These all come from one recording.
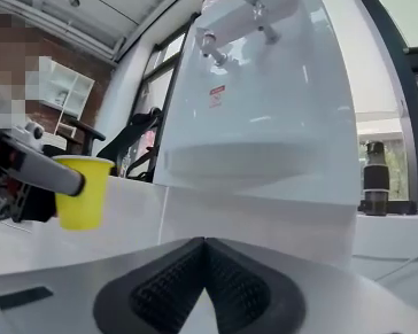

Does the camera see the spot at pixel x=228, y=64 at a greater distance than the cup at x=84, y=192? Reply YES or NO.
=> YES.
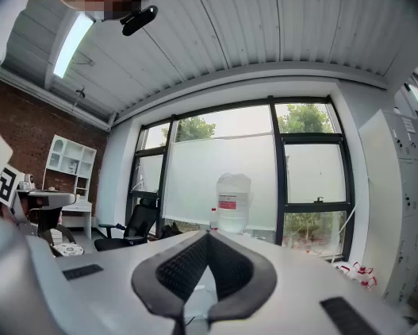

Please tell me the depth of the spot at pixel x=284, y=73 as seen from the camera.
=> 118 centimetres.
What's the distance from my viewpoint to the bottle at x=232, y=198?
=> 83 centimetres.
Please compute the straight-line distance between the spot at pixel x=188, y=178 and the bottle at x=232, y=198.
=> 104 centimetres.
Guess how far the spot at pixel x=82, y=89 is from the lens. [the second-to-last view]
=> 234 centimetres.
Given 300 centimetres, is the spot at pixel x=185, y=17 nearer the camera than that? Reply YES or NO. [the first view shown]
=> YES.
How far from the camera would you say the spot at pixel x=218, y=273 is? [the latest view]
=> 8 centimetres.
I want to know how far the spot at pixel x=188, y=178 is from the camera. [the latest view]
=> 177 centimetres.
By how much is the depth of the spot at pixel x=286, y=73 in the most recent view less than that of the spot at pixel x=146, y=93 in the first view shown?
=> 107 centimetres.
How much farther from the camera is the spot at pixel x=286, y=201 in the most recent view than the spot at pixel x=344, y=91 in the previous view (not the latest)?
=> 103 centimetres.
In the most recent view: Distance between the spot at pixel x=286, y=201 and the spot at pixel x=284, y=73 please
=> 161 centimetres.
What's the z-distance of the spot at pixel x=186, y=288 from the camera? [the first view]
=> 9 centimetres.
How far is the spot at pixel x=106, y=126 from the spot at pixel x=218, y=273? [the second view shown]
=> 340 centimetres.
